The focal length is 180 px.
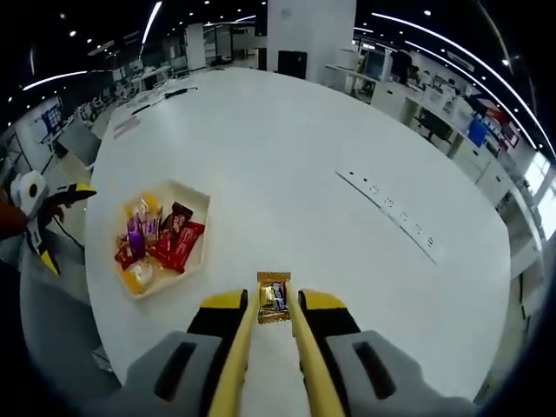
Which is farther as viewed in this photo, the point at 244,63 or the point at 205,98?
the point at 244,63

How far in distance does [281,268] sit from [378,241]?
17.2cm

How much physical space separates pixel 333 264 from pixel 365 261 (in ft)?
0.181

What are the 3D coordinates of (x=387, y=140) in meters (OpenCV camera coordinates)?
(0.376, -0.237, 0.501)

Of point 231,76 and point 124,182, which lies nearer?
point 124,182

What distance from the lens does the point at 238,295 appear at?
0.299 ft

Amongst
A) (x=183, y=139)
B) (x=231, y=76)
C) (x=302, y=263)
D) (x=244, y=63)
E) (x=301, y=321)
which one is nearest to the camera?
(x=301, y=321)

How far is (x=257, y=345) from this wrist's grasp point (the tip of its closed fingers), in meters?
0.130

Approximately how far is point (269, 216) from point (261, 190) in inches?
2.38

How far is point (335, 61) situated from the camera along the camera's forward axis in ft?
5.925

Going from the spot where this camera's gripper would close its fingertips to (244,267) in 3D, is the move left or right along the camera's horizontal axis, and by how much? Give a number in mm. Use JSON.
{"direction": "left", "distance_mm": 55}

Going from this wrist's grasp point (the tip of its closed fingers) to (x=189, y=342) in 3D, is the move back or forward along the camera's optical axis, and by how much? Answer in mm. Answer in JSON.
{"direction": "back", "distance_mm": 77}

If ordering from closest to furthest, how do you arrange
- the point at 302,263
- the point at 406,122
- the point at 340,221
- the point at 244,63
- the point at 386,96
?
the point at 302,263 < the point at 340,221 < the point at 386,96 < the point at 406,122 < the point at 244,63

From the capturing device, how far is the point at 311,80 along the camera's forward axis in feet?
7.224

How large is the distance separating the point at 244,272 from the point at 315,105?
664mm

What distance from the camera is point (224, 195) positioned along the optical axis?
328 millimetres

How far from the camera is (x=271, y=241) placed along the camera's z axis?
274 millimetres

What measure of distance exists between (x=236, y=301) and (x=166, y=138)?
0.569 m

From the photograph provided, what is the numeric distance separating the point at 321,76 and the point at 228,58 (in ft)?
14.970

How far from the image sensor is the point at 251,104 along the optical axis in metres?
0.611

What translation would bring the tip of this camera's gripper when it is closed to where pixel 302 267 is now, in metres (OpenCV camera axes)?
(0.028, 0.025, 0.123)

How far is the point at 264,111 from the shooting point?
1.852 ft

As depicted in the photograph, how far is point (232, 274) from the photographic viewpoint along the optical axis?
241 mm

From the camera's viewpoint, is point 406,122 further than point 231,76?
Yes

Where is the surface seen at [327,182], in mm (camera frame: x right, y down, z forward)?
(104, -56, 355)

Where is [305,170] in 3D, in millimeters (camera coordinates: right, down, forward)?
(63, -84, 375)

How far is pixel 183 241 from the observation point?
0.247 meters
